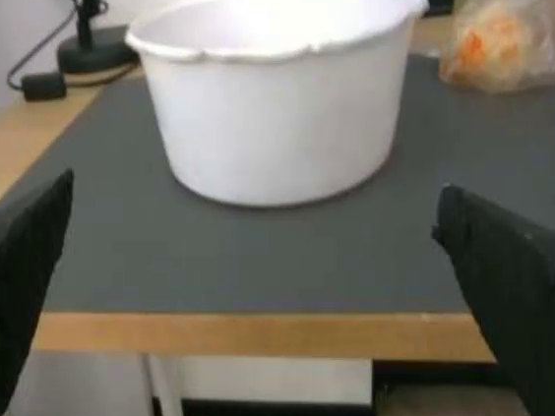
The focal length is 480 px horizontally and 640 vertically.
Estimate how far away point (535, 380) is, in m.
0.090
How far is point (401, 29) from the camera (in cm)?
30.4
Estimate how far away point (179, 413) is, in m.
1.123
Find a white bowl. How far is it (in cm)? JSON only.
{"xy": [275, 75], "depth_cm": 28.6}
